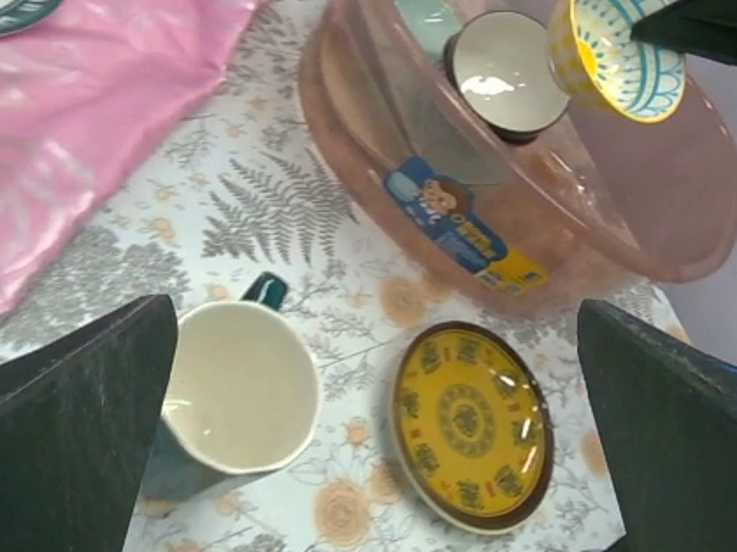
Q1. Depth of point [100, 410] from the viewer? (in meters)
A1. about 0.11 m

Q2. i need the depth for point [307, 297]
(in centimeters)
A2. about 50 cm

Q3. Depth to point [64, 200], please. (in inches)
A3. about 16 in

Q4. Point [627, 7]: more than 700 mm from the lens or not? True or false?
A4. false

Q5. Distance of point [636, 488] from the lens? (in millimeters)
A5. about 119 mm

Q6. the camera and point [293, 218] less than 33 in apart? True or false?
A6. true

